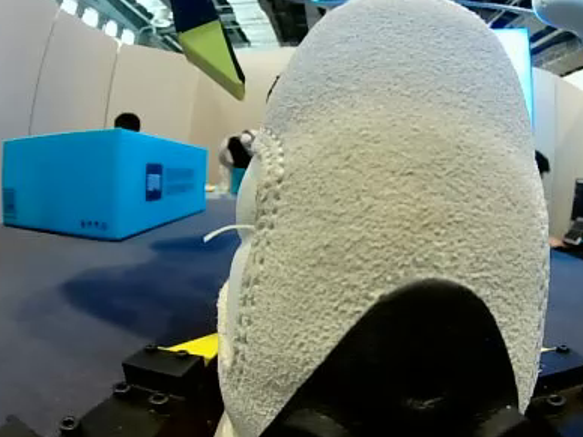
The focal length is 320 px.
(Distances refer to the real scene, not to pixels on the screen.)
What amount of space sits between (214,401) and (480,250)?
86 mm

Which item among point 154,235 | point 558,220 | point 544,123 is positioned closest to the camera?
point 154,235

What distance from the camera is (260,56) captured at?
242.8 cm

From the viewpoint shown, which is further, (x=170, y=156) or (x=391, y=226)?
(x=170, y=156)

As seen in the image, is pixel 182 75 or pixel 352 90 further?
pixel 182 75

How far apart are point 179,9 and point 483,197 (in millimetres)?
172

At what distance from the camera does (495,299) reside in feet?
0.172

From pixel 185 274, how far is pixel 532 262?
27.0 centimetres

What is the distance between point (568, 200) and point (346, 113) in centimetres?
287.0

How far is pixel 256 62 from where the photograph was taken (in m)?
2.437

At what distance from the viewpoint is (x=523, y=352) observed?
52 mm

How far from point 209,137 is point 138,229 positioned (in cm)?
228.4

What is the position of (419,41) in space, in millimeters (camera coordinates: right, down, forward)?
(28, -41, 61)

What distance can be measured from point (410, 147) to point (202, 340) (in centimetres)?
9.7

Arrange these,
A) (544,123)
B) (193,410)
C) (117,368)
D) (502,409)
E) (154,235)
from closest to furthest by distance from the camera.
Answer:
(502,409) → (193,410) → (117,368) → (154,235) → (544,123)

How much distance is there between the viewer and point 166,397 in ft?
0.238

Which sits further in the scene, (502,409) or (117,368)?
(117,368)

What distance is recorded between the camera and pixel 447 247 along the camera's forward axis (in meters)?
0.055

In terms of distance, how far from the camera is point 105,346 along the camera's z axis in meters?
0.143

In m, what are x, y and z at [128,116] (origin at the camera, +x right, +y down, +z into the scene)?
(-1.108, -0.645, 1.832)

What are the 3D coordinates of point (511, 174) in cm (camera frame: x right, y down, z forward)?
(4.7, -1.0, 5.6)

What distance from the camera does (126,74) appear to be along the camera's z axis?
2151 mm

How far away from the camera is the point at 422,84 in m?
0.059
